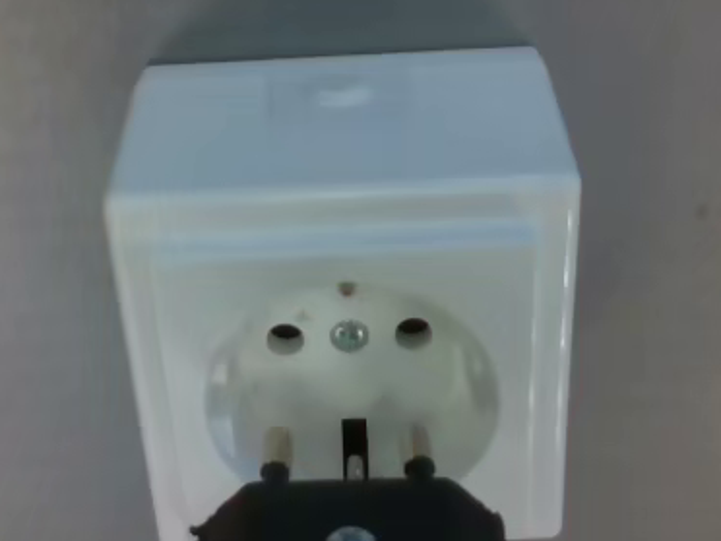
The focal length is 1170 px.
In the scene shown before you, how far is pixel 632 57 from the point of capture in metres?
0.19

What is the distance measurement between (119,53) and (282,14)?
0.087 feet

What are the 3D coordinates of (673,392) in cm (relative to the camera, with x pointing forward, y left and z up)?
(22.0, -5.8, -2.3)

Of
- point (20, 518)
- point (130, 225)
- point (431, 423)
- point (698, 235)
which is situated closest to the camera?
point (130, 225)

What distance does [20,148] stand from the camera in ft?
0.63

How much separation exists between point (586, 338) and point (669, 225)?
0.03 meters

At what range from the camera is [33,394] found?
0.715 ft

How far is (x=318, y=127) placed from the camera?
0.16 m

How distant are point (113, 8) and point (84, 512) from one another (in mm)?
104

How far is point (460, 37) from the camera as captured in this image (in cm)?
18.5

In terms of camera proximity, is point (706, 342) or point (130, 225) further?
point (706, 342)

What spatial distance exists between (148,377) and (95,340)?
0.191ft

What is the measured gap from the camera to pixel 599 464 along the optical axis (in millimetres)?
229

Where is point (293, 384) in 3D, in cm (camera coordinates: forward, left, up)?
(17.7, 1.0, -1.7)

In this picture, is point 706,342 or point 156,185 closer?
point 156,185

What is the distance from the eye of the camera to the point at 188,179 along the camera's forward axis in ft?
0.50

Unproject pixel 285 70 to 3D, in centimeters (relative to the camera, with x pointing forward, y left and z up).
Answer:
(18.0, 1.2, 3.1)

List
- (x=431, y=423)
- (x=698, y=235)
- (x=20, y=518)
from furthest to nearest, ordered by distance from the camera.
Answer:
(x=20, y=518)
(x=698, y=235)
(x=431, y=423)

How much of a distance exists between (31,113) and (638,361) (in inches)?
4.56

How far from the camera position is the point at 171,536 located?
0.17 metres

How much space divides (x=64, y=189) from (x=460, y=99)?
0.07 meters

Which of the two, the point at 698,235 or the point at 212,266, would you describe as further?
the point at 698,235

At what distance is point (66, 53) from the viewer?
0.606 ft
